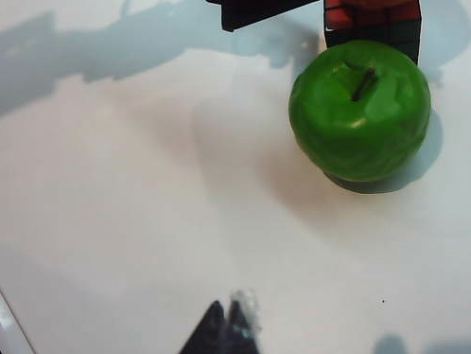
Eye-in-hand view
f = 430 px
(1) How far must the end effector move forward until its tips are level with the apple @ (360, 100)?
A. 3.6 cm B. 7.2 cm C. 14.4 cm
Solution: C. 14.4 cm
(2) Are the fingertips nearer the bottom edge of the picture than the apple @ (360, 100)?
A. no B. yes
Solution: B. yes
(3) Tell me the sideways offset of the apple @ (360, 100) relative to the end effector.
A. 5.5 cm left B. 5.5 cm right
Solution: B. 5.5 cm right
